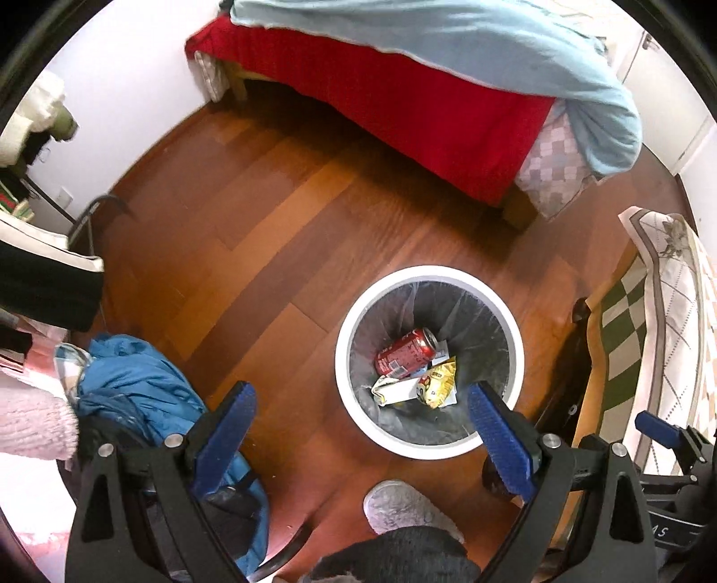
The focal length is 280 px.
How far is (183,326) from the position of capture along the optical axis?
25.13 inches

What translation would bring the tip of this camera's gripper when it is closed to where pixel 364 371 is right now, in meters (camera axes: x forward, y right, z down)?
(0.307, 0.005, 0.074)

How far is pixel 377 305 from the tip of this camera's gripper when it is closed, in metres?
0.25

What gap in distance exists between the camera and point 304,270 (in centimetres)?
67.6

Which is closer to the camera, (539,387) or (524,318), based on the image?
(539,387)

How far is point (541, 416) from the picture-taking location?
0.51 metres

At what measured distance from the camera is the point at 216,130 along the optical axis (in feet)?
3.04

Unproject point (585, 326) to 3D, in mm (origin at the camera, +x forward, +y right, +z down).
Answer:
(566, 612, 59)

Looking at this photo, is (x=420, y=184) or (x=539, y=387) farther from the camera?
(x=420, y=184)

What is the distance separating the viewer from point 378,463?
523 millimetres

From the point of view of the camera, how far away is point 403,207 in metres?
0.73

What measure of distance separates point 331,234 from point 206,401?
53.9 cm

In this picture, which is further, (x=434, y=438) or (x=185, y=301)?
(x=185, y=301)

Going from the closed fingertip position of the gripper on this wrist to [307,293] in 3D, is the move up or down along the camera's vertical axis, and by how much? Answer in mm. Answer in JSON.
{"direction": "up", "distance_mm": 64}

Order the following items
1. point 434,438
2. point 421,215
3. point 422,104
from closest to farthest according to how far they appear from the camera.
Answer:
1. point 434,438
2. point 422,104
3. point 421,215

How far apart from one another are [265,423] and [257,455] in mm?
84

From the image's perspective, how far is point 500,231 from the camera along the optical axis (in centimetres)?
69.5

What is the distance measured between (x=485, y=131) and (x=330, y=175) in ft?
1.59

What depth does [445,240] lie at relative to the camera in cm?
69.0

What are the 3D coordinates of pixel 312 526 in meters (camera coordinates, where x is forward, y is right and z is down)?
(0.473, -0.112, 0.506)

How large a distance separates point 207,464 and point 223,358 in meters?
0.62

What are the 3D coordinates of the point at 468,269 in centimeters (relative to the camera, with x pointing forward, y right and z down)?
(66.1, 27.5, -9.0)

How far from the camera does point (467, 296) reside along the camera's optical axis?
1.231 feet

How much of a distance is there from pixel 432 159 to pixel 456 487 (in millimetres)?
797

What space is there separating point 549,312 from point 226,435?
0.77 meters

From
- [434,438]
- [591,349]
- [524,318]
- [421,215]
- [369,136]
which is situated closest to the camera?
[434,438]

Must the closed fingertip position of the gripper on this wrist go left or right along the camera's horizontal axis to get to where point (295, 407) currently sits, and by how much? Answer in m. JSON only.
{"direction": "left", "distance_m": 0.146}
